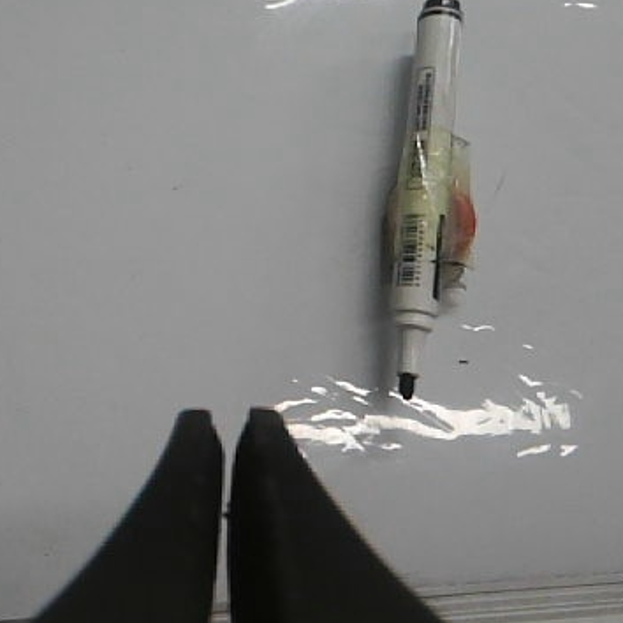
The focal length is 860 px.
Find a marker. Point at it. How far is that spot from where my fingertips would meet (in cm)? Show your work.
Where the fingertips would meet: at (224, 471), depth ≈ 11.6 cm
Marker: at (428, 141), depth ≈ 28.4 cm
Ahead = object depth − fingertip depth = 28.4 − 11.6 = 16.8 cm
Right of the fingertips ≈ 6.6 cm
Down from the fingertips ≈ -6.0 cm
Distance = √(ahead² + right² + down²) = √(16.8² + 6.6² + (-6.0)²) = 19.0 cm
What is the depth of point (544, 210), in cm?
30.5
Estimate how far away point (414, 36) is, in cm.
32.4
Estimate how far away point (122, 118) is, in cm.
31.1
